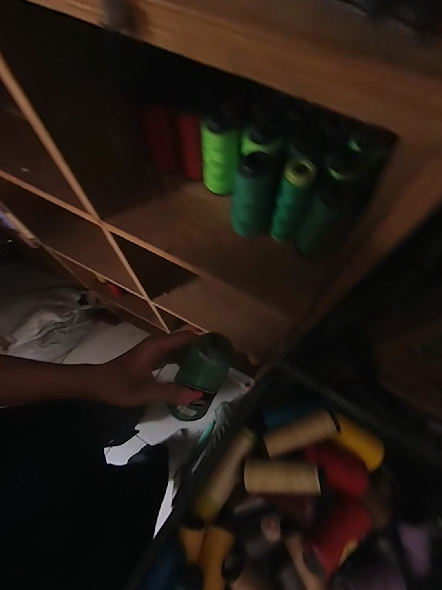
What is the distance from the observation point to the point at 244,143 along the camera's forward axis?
0.342 meters

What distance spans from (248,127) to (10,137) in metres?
0.522

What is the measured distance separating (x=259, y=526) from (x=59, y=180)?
2.687 feet

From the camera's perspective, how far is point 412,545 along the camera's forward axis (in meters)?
0.444

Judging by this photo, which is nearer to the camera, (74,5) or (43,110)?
(74,5)

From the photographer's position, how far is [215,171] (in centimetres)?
40.0

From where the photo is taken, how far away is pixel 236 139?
0.351 meters

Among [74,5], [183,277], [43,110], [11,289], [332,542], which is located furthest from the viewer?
[11,289]

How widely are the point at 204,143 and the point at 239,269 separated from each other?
0.188 metres

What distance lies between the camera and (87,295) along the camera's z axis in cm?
124.6

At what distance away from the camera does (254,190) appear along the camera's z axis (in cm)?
34.7

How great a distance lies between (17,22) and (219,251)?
0.329 m

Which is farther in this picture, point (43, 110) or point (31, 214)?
point (31, 214)

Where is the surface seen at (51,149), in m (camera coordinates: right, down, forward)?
(-0.194, -0.167, 0.344)

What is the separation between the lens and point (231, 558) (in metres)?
0.436

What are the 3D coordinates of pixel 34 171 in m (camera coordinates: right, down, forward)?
(-0.422, -0.278, 0.676)

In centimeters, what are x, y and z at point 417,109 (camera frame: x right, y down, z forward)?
(8.6, -8.1, 13.0)

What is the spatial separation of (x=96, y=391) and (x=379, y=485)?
1.499ft

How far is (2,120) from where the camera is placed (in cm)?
55.7

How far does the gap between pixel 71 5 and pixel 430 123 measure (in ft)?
0.665

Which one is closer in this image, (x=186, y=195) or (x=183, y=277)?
(x=186, y=195)

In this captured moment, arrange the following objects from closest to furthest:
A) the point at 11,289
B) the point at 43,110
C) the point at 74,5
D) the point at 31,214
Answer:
1. the point at 74,5
2. the point at 43,110
3. the point at 31,214
4. the point at 11,289

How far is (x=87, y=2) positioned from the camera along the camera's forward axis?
0.165 meters
